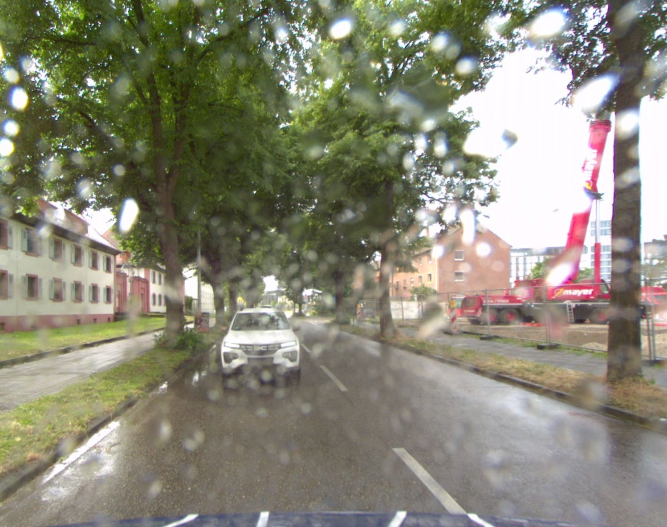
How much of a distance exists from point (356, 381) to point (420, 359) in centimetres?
467

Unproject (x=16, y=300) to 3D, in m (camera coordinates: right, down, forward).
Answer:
(-19.05, 2.07, 21.55)

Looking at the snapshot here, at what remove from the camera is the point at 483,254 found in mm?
56767

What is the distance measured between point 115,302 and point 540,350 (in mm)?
36463

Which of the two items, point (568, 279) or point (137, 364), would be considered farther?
point (568, 279)

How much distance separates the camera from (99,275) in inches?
1319

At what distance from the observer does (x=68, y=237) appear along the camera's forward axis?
2803 cm

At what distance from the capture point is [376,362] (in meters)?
11.9

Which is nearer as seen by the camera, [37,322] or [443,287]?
[37,322]

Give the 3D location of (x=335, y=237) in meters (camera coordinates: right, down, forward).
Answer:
(-0.08, -1.98, 34.22)

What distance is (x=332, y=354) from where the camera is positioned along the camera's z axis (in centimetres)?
1363

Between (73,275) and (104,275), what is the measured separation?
5968 millimetres

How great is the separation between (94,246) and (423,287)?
3941 cm

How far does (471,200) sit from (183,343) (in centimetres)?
1300

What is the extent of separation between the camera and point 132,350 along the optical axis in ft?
40.6

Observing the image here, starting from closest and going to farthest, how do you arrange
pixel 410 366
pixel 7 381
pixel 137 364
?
pixel 7 381 → pixel 137 364 → pixel 410 366

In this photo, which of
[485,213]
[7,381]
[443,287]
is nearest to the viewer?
[7,381]

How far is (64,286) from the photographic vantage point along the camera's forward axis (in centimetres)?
2726

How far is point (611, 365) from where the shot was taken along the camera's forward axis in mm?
6928

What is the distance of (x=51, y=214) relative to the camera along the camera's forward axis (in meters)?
27.3

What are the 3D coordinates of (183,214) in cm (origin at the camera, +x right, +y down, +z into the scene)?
(-450, -145, 1179)

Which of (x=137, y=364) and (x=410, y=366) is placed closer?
(x=137, y=364)

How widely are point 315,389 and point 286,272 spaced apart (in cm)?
5697
